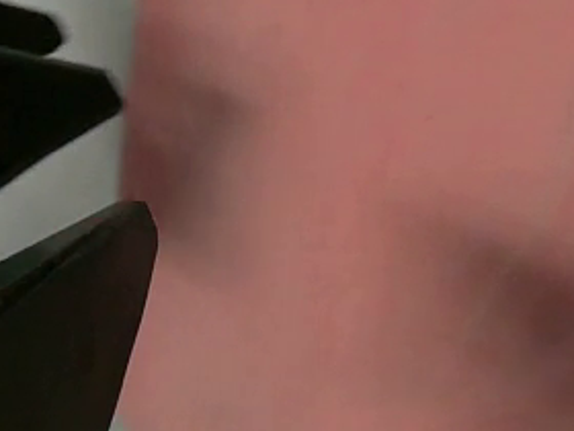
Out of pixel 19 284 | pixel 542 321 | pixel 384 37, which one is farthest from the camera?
pixel 384 37

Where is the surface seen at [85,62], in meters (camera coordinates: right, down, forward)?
(-0.101, -0.078, 0.417)

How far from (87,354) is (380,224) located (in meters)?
0.161

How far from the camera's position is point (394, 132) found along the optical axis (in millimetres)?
269

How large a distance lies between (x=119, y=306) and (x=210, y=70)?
19.4cm

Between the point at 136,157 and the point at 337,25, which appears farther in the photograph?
the point at 136,157

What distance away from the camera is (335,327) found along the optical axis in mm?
286

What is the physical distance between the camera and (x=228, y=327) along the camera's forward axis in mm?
316

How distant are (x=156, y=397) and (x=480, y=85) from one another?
0.619ft

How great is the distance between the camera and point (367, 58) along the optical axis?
0.273 meters

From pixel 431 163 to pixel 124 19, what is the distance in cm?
19.9

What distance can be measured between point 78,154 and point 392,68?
214mm

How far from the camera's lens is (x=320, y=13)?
282 millimetres

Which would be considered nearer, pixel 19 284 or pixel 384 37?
pixel 19 284

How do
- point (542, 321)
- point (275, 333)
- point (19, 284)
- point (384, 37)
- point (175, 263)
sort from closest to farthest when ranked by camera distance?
point (19, 284)
point (542, 321)
point (384, 37)
point (275, 333)
point (175, 263)

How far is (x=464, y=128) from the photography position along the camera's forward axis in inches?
9.96

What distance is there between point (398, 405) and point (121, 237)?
16.0 cm

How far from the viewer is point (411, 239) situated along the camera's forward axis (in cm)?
26.7

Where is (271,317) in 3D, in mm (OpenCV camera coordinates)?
(-5, 36, 303)

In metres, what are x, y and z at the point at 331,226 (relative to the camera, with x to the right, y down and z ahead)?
(0.016, 0.004, 0.286)

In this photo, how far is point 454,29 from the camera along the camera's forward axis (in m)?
0.250

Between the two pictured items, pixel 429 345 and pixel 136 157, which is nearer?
pixel 429 345

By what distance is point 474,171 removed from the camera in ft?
0.826
